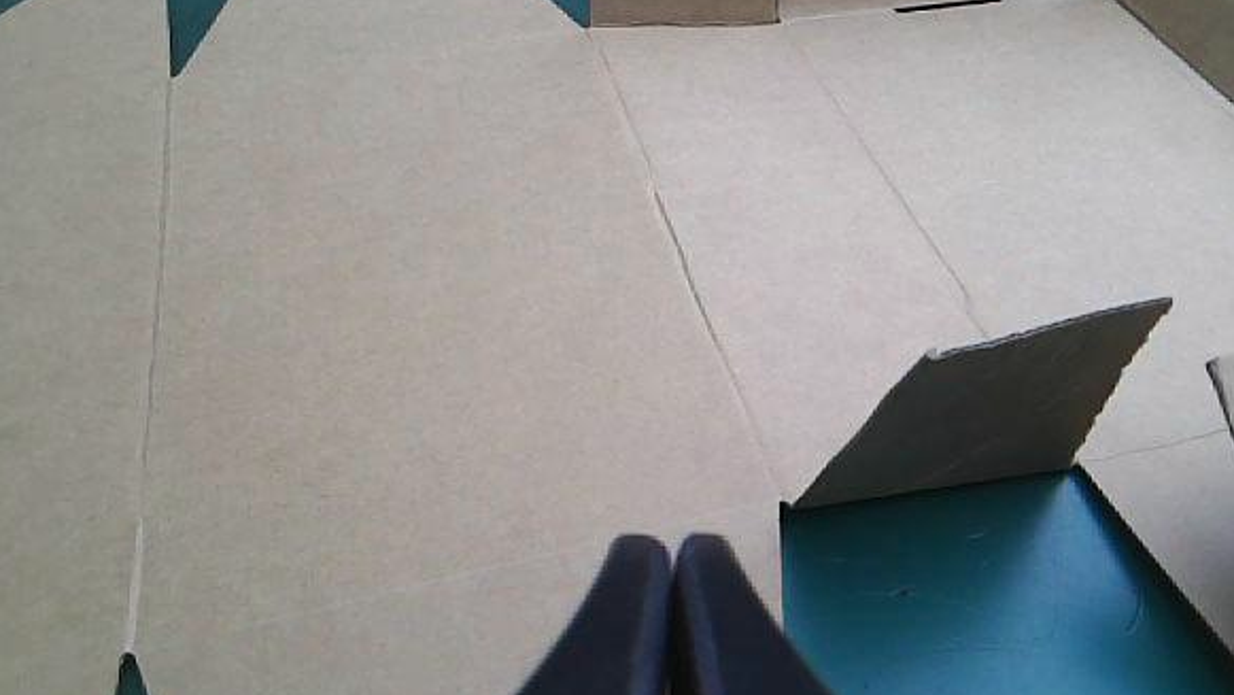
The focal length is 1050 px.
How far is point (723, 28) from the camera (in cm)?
51.8
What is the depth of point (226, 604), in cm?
29.1
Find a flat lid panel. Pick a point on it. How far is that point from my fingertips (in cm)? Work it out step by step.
Where the fingertips would meet: at (669, 608), depth ≈ 12.2 cm
Flat lid panel: at (406, 300), depth ≈ 37.7 cm
Forward = object depth - fingertip depth = 37.7 - 12.2 = 25.5 cm
Right of the fingertips ≈ -9.1 cm
Down from the fingertips ≈ -4.4 cm
Distance = sqrt(forward^2 + right^2 + down^2) = sqrt(25.5^2 + (-9.1)^2 + (-4.4)^2) = 27.4 cm
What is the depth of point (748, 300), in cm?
38.6
